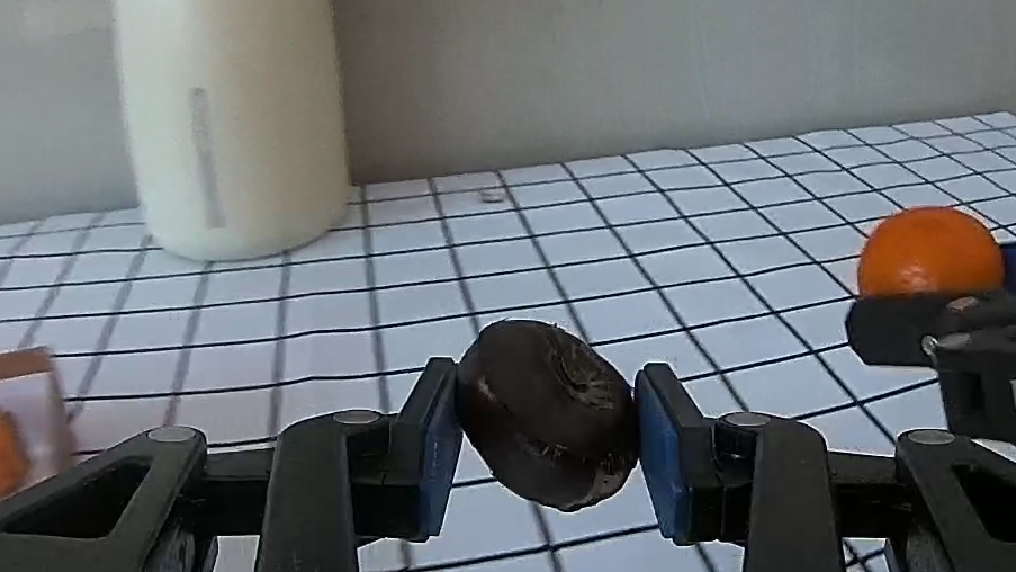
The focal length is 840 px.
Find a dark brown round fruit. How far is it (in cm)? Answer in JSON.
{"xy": [549, 414], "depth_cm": 13.1}
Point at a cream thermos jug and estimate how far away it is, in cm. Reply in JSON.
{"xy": [235, 33], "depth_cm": 41.8}
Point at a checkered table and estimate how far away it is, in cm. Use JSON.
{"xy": [664, 235], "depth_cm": 48.1}
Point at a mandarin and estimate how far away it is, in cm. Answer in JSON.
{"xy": [931, 252], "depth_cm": 20.7}
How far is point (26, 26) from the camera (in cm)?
48.9
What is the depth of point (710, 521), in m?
0.100
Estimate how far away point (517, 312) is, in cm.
40.7
